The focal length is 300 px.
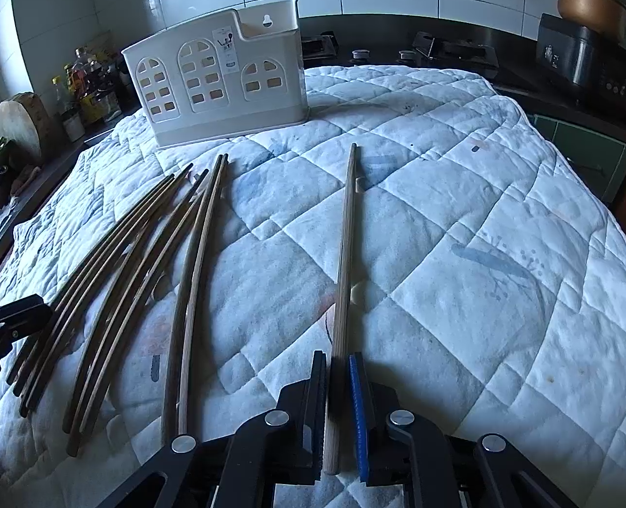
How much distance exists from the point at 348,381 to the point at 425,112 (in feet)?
0.988

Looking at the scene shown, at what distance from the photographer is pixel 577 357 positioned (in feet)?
0.326

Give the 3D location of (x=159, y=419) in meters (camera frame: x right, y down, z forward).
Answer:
(-0.074, 0.075, 0.112)

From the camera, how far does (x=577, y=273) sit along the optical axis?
13.3 cm

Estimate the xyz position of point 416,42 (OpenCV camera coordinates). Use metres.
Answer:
(0.291, -0.647, 0.697)

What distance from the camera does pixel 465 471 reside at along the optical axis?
5.3 cm

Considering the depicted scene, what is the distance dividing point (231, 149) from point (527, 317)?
0.280 metres

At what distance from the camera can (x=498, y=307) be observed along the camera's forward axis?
129 mm

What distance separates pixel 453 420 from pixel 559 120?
719 mm

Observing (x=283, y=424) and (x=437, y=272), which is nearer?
(x=283, y=424)

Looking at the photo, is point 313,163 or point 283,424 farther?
point 313,163

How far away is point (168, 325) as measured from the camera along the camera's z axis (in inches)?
5.82

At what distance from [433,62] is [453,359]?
0.756m

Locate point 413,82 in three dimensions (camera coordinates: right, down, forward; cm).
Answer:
(14.3, -26.2, 38.1)

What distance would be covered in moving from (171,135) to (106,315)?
0.239 m

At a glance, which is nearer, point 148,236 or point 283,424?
point 283,424

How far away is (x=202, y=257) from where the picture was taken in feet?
0.562

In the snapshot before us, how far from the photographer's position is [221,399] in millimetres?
118

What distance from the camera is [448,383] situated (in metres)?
0.109

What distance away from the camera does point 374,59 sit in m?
0.625

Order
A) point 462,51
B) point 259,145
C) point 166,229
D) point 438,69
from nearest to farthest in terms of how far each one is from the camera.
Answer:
point 166,229 → point 259,145 → point 438,69 → point 462,51

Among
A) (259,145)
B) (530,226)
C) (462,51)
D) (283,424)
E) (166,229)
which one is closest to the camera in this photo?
(283,424)

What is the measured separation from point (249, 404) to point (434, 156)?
22.6 cm
